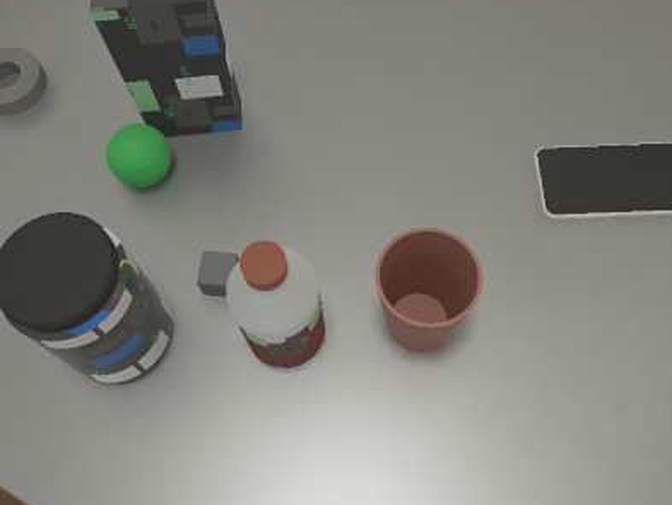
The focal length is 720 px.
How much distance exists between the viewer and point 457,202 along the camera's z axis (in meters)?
0.646

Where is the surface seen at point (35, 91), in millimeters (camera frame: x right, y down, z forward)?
(-295, -157, 695)

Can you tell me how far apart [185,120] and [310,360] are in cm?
25.2

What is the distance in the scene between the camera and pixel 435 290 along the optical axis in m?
0.595

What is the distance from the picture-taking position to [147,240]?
64.2 cm

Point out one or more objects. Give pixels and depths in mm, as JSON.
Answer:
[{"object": "phone", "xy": [621, 180], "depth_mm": 640}, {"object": "jar", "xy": [82, 298], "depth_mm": 458}, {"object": "cup", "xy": [426, 286], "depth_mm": 596}, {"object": "bottle", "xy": [277, 307], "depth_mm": 475}]

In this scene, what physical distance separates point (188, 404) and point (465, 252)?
0.254 metres

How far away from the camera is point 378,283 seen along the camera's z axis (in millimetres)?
506

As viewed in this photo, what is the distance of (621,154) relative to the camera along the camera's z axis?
25.58 inches

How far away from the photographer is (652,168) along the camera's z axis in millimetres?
643

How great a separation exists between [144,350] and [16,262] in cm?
12.4

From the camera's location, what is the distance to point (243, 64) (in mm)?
715

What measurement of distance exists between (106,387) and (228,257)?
145 mm

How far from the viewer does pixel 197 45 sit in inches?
22.31

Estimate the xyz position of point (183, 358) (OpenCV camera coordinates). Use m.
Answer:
(-0.126, 0.088, 0.599)
